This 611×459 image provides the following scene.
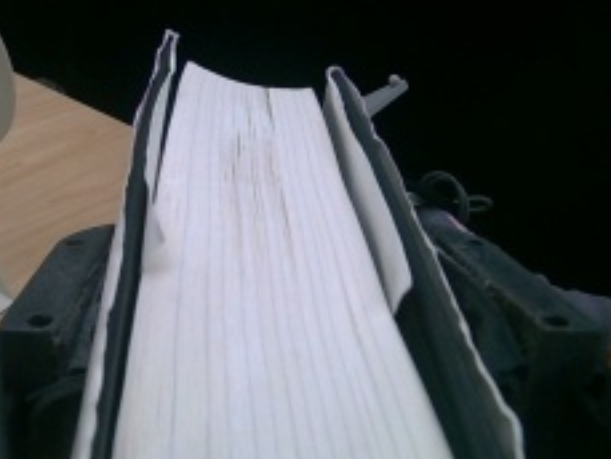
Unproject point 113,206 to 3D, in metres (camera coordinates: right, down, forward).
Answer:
(-0.153, -0.018, 0.445)

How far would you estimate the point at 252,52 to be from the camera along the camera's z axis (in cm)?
101.6

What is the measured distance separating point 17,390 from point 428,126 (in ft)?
2.753

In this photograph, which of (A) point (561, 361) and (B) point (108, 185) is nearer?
(A) point (561, 361)

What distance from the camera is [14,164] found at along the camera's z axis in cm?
44.9

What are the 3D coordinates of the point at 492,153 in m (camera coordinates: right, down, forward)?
(0.243, -0.101, 0.822)

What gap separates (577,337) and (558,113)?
758mm

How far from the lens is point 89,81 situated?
4.410ft

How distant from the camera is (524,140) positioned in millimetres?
796

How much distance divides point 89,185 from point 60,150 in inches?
2.34

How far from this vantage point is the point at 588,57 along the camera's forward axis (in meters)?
0.733

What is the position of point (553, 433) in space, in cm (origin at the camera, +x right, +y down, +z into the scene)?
(2.9, 2.5, 7.5)

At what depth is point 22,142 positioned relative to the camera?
0.478 m

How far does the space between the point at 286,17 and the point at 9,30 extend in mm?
857

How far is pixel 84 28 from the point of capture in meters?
1.293

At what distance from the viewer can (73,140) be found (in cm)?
50.8

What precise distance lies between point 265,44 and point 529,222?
1.650 ft

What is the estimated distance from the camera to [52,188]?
0.438m
